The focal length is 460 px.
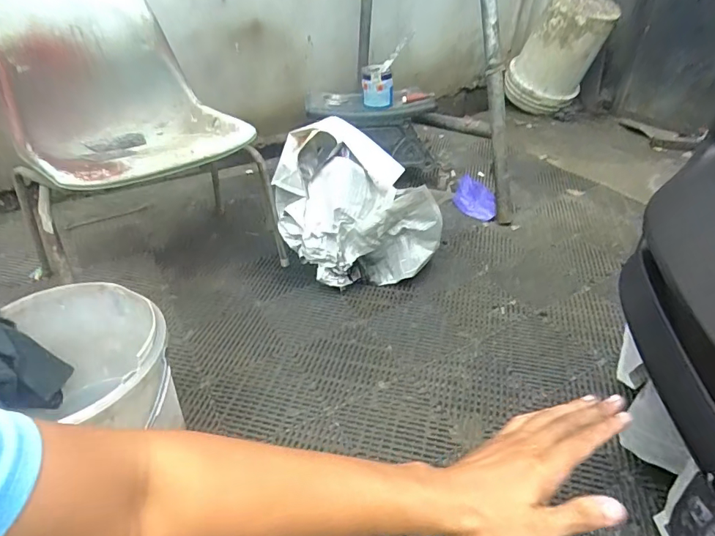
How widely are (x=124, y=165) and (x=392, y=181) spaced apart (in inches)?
23.80

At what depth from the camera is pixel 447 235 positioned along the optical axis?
147.8cm

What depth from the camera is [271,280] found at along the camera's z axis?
130.0 centimetres

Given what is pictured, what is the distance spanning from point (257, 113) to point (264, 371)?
1.631 m

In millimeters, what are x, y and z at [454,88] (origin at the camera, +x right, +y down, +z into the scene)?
(533, -987, 2549)

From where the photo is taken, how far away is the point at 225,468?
327mm

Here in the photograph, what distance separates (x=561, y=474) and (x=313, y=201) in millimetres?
904

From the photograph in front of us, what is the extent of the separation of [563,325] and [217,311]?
870 millimetres

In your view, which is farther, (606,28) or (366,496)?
(606,28)

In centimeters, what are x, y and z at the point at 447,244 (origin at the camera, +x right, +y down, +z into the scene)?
(27.9, -7.3, 143.2)

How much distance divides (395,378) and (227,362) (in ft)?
1.253

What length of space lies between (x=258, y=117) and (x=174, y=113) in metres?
1.068

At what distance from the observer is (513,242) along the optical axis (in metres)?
1.445

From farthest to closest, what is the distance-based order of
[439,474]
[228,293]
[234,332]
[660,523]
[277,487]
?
[228,293]
[234,332]
[660,523]
[439,474]
[277,487]

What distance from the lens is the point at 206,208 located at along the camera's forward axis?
5.417 feet

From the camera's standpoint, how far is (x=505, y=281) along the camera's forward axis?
1304 mm

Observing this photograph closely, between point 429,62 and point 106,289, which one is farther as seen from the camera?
point 429,62

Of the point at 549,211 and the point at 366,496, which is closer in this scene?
the point at 366,496

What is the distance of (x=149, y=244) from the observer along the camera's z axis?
1.487 m

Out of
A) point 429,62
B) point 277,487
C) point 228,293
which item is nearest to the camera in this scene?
point 277,487

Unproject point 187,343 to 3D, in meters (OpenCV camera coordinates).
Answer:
(-0.400, 0.179, 1.096)

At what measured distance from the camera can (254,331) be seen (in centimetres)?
114.0

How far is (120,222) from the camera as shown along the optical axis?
1.552 m
